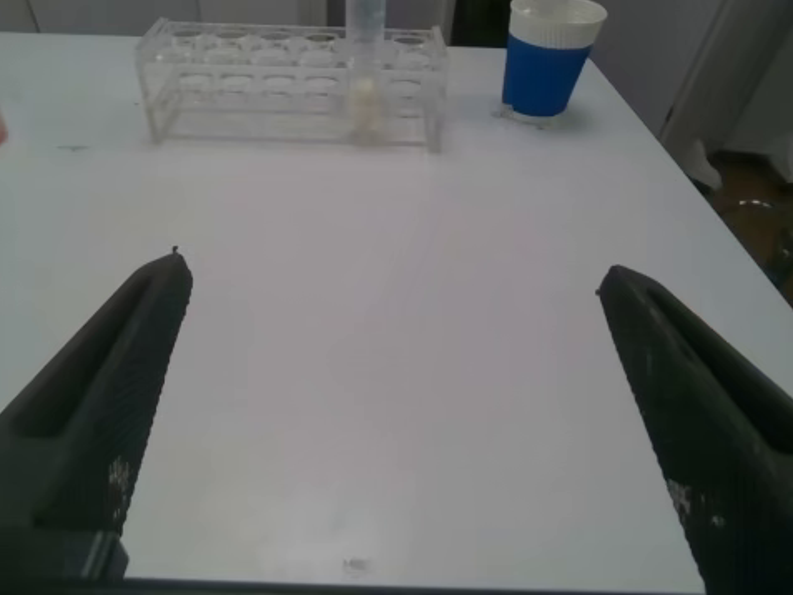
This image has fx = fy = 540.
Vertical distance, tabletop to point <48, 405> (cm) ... 15.8
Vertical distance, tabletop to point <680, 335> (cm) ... 15.4
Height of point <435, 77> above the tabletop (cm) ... 5.6
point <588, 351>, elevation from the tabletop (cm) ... 0.0
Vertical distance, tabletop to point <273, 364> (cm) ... 0.0
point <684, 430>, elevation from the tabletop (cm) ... 14.8
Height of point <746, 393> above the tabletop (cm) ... 15.7
